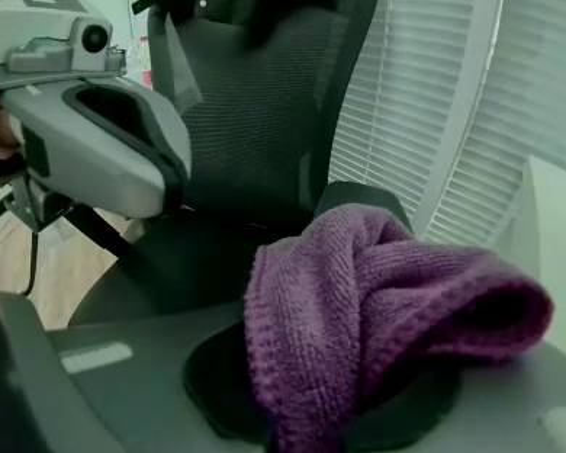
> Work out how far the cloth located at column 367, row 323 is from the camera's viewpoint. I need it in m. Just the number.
0.065
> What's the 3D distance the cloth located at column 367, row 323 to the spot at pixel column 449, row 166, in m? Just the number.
0.391
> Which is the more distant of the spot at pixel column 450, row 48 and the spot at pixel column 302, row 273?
spot at pixel column 450, row 48
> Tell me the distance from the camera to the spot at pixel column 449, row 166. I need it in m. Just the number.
0.313
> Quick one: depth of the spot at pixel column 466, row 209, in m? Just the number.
0.341
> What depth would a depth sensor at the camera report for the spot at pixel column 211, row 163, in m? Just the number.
0.461
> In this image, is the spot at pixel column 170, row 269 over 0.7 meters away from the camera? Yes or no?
No.
